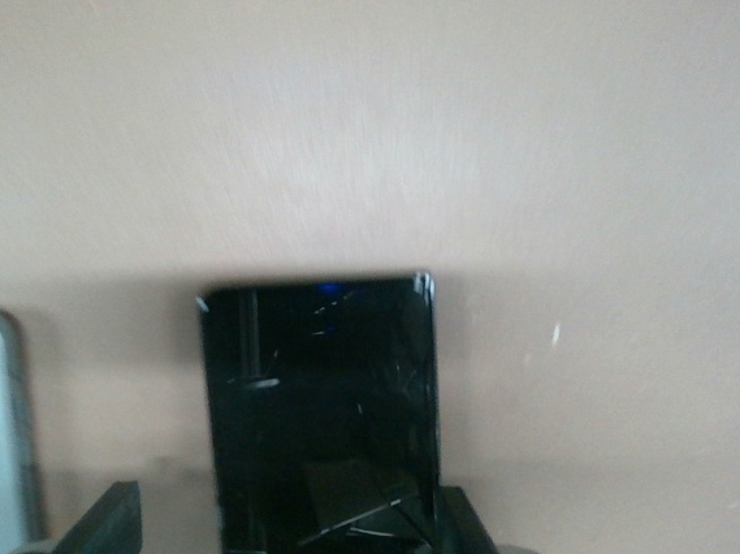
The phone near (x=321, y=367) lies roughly 4.5 cm from the fingertips.
